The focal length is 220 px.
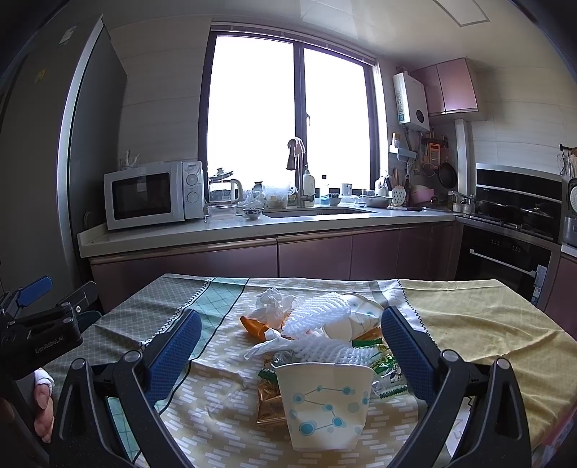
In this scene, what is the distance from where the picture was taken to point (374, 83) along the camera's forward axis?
4.875 feet

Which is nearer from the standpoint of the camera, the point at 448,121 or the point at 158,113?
the point at 158,113

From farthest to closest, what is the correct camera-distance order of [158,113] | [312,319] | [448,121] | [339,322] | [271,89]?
[448,121] → [271,89] → [158,113] → [339,322] → [312,319]

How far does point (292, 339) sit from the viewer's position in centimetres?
24.2

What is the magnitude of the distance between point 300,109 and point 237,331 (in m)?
1.537

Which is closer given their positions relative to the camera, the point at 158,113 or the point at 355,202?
the point at 158,113

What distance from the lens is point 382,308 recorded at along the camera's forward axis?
1.024 ft

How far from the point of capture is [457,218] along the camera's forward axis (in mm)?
1256

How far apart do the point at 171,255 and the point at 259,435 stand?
2.087 feet

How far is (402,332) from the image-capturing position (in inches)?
3.27

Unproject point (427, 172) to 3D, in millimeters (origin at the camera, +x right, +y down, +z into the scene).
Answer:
(1301, -727, 1718)

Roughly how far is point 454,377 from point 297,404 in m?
0.131

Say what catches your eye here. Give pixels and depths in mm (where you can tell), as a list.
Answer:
- paper cup (324,403): 144 mm
- clothed table (480,320)
- oven (505,247)

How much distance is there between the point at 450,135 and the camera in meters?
1.528

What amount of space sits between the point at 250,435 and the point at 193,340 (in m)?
0.146

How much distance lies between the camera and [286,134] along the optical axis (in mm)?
1382

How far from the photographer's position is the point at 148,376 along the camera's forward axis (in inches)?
2.26

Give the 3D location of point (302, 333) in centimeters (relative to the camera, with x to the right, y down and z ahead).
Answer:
(1.5, 9.5, 23.8)
